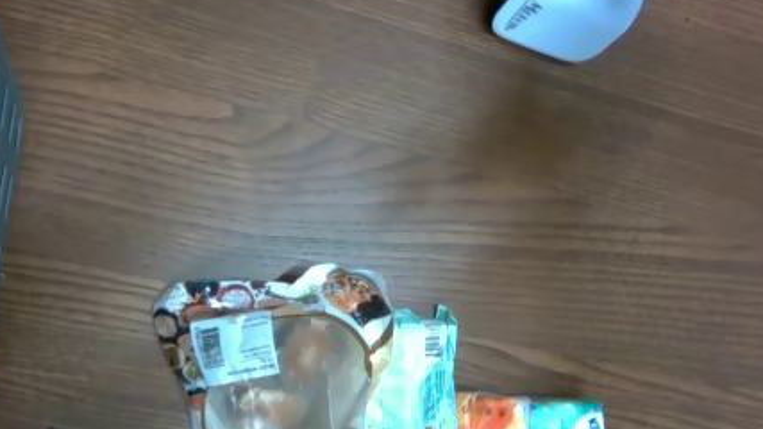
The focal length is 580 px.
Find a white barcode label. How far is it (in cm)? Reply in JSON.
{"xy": [231, 340], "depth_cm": 33.8}
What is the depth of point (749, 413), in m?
0.473
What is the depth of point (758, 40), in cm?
50.6
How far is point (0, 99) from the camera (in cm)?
27.4
